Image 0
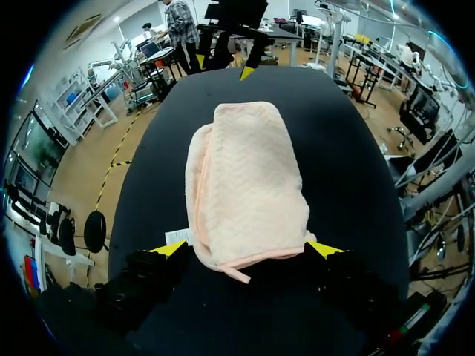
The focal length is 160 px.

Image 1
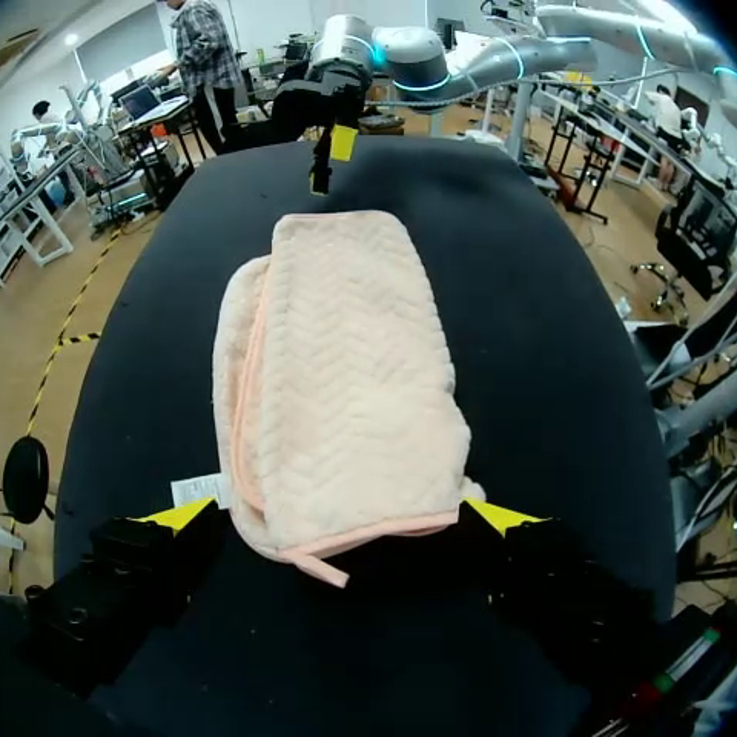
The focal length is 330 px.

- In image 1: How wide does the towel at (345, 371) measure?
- Around 197 millimetres, I'd say.
